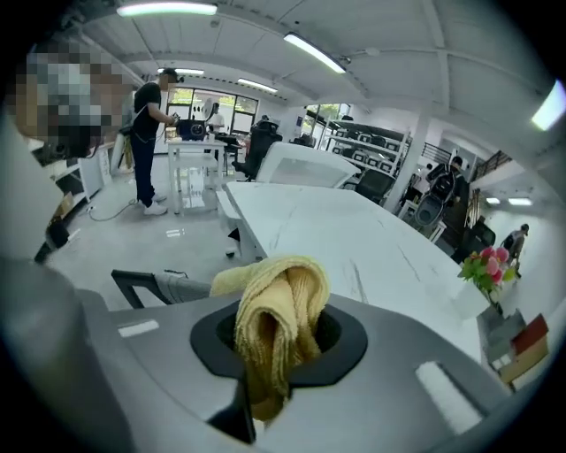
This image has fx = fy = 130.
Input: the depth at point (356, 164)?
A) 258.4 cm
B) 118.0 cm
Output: A
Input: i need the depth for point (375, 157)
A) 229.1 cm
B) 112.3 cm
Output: A
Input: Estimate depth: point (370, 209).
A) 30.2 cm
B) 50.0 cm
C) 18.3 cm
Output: B
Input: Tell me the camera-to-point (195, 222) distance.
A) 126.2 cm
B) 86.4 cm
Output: A
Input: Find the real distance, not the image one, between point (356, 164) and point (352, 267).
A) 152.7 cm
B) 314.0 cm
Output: B
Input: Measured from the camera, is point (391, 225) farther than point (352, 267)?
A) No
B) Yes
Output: B
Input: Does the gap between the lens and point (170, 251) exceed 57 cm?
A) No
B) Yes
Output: B
